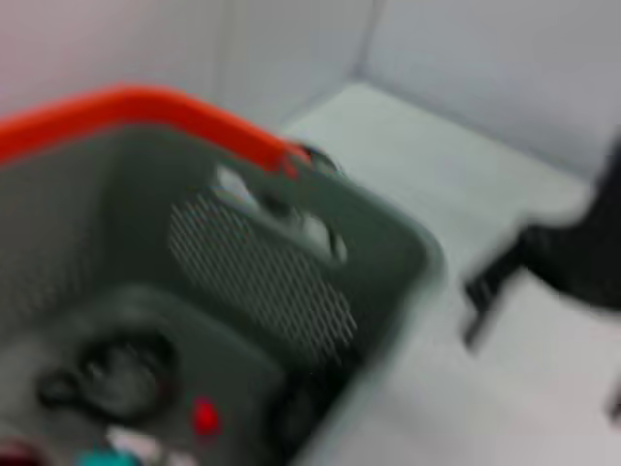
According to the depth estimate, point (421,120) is 33.5 in from the camera.
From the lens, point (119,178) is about 17.1 in away.
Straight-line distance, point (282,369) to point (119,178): 7.7 in.
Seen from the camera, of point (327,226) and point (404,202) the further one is point (404,202).
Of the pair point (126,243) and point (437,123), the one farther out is point (437,123).
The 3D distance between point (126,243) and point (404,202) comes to 13.4 in.
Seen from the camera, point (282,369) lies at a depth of 18.8 in.
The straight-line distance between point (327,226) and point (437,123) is 20.6 in.
